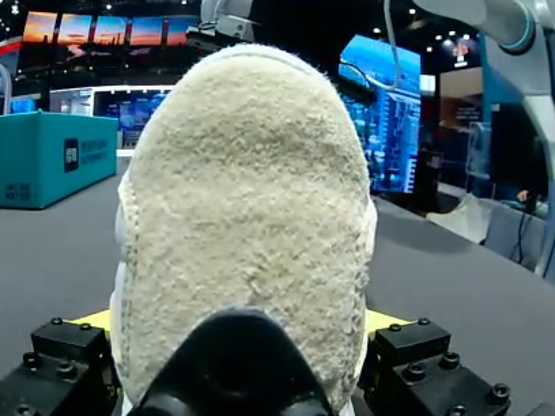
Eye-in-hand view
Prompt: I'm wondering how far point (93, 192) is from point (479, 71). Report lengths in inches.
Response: 220.0

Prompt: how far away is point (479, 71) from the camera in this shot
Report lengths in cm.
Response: 368.3

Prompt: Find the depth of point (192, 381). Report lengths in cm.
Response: 4.9

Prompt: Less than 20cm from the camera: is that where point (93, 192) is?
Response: No.

